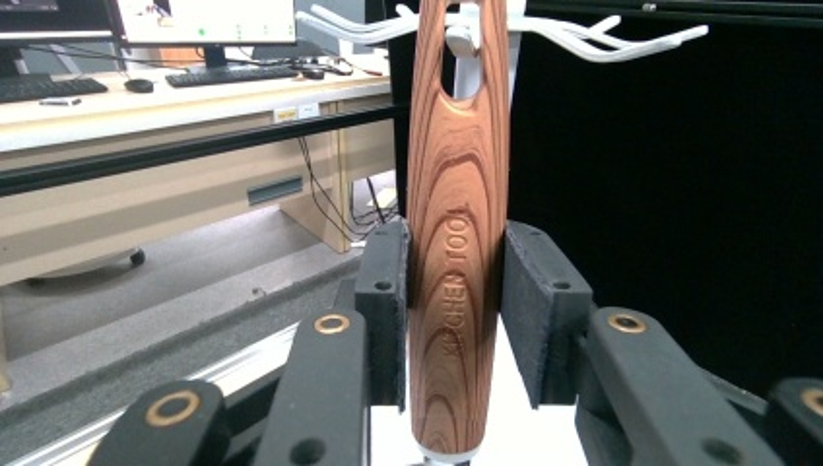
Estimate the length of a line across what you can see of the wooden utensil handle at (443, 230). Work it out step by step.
Physical span ≈ 2.1 cm
Endpoints: (412, 230), (501, 230)
Span in pixels = 501 − 412 = 89 px
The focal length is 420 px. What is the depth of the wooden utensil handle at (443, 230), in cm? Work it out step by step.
Distance = focal length × physical span / span in pixels = 420 × 2.1 / 89 = 9.9 cm
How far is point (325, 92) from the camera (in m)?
1.400
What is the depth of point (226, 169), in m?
1.351
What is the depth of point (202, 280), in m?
1.634
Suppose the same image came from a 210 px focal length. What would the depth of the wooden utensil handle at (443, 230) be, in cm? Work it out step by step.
Distance = focal length × physical span / span in pixels = 210 × 2.1 / 89 = 5.0 cm
